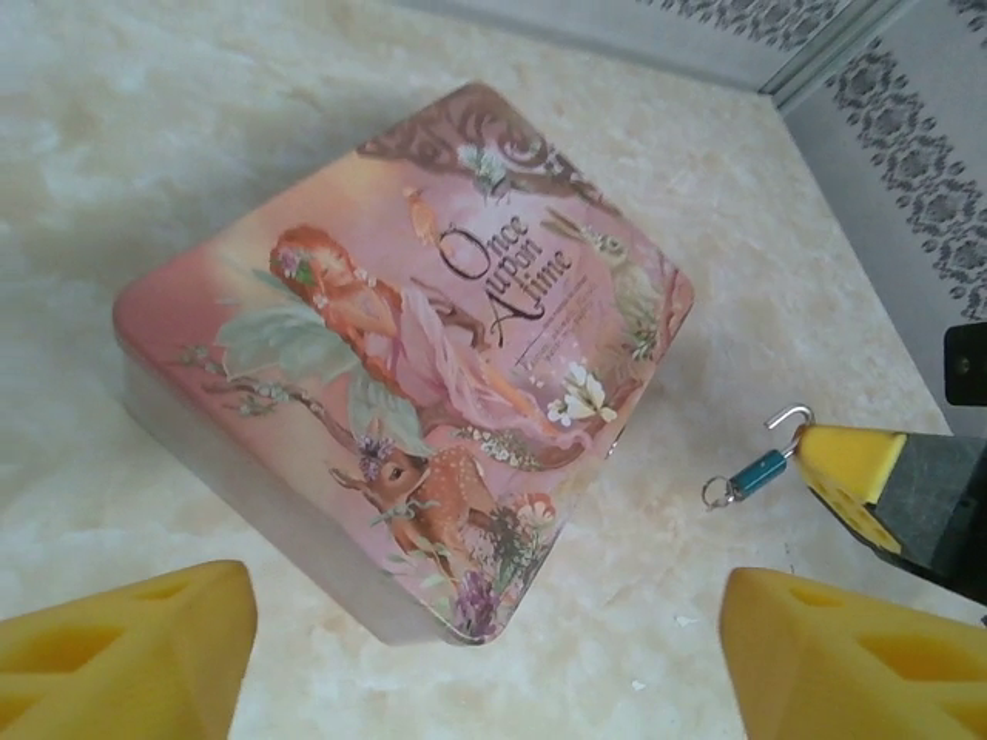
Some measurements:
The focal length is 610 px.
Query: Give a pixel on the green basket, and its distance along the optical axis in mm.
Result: I can't tell, because I don't see any green basket.
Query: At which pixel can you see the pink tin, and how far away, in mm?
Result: x=401, y=339, 248 millimetres
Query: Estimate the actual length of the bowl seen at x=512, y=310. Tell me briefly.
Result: I don't see any bowl in this image.
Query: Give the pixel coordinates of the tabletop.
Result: x=139, y=139
